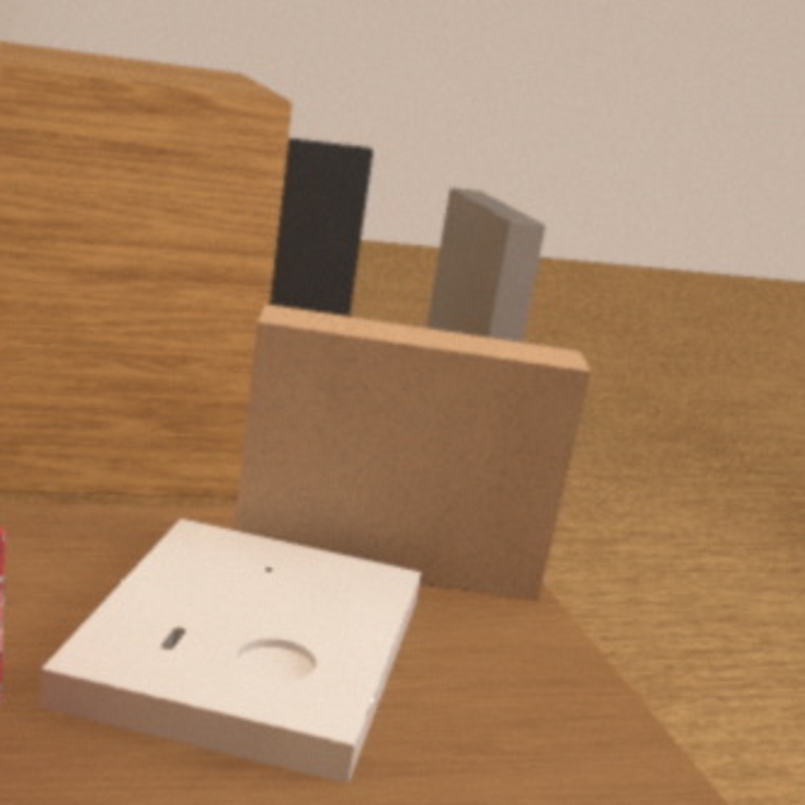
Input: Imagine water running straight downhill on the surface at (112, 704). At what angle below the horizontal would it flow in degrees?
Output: 90 degrees
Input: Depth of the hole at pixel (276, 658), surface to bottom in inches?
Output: 0.2in
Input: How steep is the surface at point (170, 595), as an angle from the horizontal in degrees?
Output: 0 degrees
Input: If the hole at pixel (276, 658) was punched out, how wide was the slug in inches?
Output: 1.6in
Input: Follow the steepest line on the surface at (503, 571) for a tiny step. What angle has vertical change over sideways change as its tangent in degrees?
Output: 90 degrees
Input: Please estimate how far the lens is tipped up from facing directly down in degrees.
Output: 72 degrees
